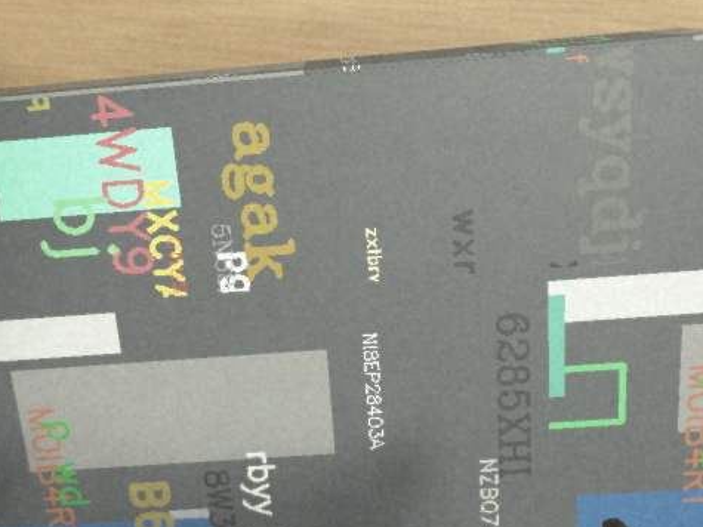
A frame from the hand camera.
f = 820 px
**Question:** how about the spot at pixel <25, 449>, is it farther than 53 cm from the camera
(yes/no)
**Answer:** no

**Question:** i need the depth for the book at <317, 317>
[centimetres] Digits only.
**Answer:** 20.3

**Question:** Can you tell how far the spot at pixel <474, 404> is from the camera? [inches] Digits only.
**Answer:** 8.3

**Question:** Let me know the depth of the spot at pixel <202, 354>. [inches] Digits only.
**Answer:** 8.1

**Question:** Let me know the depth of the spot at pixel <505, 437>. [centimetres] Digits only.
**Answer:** 21.4

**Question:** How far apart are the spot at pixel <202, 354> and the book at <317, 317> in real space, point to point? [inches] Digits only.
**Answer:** 1.2

